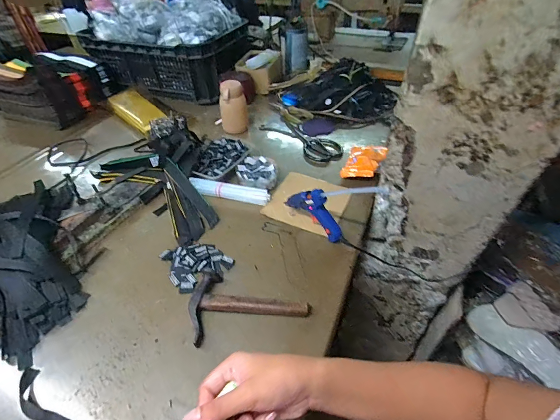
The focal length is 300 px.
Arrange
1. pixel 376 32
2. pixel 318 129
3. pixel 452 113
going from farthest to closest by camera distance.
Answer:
1. pixel 376 32
2. pixel 318 129
3. pixel 452 113

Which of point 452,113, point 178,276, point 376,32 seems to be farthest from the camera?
point 376,32

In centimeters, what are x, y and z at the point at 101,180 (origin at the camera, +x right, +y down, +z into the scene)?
(-42.4, -6.9, 71.8)

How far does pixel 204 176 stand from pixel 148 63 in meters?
0.599

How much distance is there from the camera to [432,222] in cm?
54.2

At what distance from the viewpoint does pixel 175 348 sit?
449mm

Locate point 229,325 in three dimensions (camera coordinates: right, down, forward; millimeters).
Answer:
(-77, 178, 466)

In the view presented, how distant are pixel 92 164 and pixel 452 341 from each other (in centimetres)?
101.6

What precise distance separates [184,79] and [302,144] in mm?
496

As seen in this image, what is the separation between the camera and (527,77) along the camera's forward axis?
355 mm

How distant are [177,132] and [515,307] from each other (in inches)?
33.43

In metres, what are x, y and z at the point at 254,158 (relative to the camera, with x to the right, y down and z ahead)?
(-0.062, -0.126, 0.739)

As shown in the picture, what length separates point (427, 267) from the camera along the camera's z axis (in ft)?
2.047

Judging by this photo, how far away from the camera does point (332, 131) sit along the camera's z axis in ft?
3.058

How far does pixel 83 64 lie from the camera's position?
0.997 meters

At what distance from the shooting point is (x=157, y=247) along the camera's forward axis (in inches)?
23.04

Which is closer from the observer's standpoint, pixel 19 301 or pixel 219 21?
pixel 19 301

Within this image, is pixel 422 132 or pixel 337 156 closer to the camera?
pixel 422 132

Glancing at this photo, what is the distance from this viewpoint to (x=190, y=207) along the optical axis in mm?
643

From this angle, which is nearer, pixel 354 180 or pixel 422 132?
pixel 422 132

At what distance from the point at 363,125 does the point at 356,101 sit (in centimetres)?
10.1

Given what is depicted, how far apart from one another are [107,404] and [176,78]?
95.9 centimetres

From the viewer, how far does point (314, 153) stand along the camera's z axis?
2.664 feet
